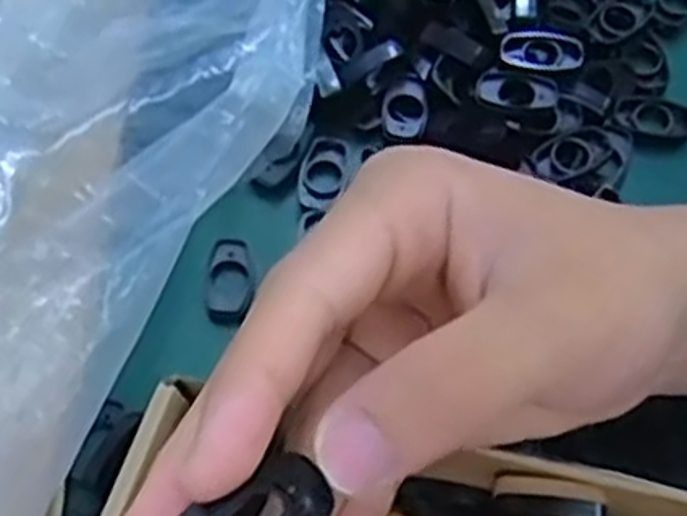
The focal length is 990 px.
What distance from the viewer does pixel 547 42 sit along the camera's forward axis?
0.40m

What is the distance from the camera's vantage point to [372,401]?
0.20 metres

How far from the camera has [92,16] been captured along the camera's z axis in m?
0.24

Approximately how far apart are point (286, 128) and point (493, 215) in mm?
51

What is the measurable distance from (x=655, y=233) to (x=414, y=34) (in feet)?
0.59

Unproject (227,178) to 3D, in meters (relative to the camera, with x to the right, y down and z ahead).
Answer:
(-0.025, -0.017, 0.219)

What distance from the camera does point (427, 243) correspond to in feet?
0.72

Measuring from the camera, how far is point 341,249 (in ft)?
0.69

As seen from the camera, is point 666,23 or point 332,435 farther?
point 666,23

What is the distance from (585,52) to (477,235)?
20.7 centimetres

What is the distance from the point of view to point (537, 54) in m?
0.41

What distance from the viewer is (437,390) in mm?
197

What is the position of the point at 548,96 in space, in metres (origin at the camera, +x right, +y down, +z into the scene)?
(0.080, -0.063, 0.390)

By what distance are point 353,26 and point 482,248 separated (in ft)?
0.69

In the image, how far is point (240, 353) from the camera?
0.19 m

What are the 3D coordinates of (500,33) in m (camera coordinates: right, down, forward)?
(0.063, -0.090, 0.404)

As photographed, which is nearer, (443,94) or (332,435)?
(332,435)

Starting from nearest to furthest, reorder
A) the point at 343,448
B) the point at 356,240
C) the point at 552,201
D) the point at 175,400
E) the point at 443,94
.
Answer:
the point at 343,448 < the point at 356,240 < the point at 552,201 < the point at 175,400 < the point at 443,94

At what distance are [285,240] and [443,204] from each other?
6.62 inches

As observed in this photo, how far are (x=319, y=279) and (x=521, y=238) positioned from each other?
5.0 cm

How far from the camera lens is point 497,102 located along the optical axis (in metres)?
0.39

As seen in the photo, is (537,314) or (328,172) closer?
(537,314)

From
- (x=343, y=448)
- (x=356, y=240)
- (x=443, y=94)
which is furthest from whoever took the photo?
(x=443, y=94)
